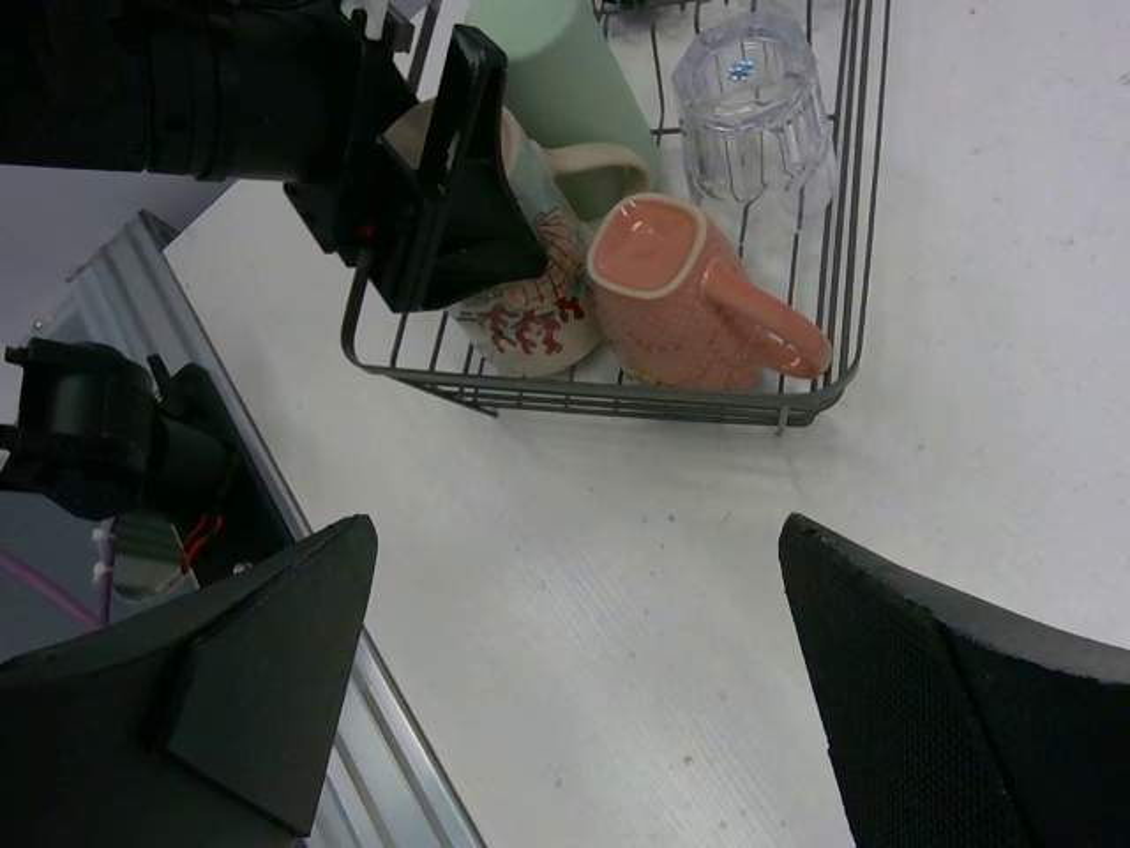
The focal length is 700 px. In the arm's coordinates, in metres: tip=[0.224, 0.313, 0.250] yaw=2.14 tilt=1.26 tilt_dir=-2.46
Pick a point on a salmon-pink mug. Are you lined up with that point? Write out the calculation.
Salmon-pink mug: pixel (689, 322)
Going straight down, the gripper lands at: (727, 623)
Offset right in the picture ≈ 0.008 m (as if seen from straight overhead; perspective puts the point's pixel left of the landing spot)
Offset up in the picture ≈ 0.116 m
Picture right, in the arm's axes = (cos(yaw), sin(yaw)) = (cos(2.14), sin(2.14)) = (-0.539, 0.842)
Picture up, in the arm's axes = (-sin(yaw), cos(yaw)) = (-0.842, -0.539)
Move = offset right · picture right + offset up · picture up = 0.008 · (-0.539, 0.842) + 0.116 · (-0.842, -0.539) = (-0.102, -0.056) m
Goal = tip + move = (0.224, 0.313) + (-0.102, -0.056) = (0.122, 0.257) m
Distance to move = √((-0.102)² + (-0.056)²) = 0.116 m
Lined up (within 0.02 m)? 0.116 ≥ 0.02, so no
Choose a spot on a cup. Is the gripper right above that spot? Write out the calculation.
Cup: pixel (532, 327)
Going straight down, the gripper lands at: (727, 623)
Offset right in the picture ≈ -0.074 m
Offset up in the picture ≈ 0.137 m
Picture right, in the arm's axes = (cos(yaw), sin(yaw)) = (cos(2.14), sin(2.14)) = (-0.539, 0.842)
Picture up, in the arm's axes = (-sin(yaw), cos(yaw)) = (-0.842, -0.539)
Move = offset right · picture right + offset up · picture up = -0.074 · (-0.539, 0.842) + 0.137 · (-0.842, -0.539) = (-0.075, -0.136) m
Goal = tip + move = (0.224, 0.313) + (-0.075, -0.136) = (0.149, 0.177) m
Distance to move = √((-0.075)² + (-0.136)²) = 0.155 m
Lined up (within 0.02 m)? 0.155 ≥ 0.02, so no
